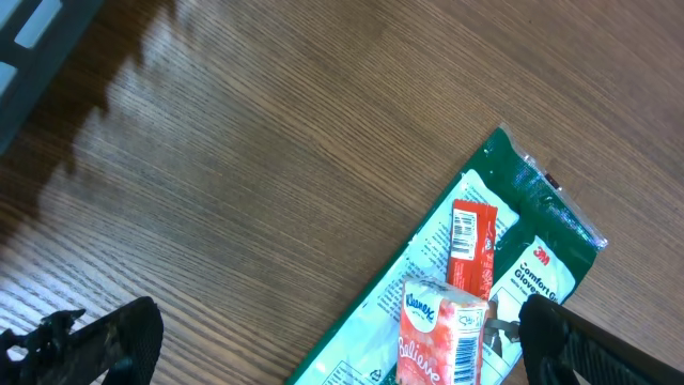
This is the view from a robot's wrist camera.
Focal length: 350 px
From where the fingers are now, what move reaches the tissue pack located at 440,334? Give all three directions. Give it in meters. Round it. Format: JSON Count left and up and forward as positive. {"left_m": -0.05, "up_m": -0.08, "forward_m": 0.07}
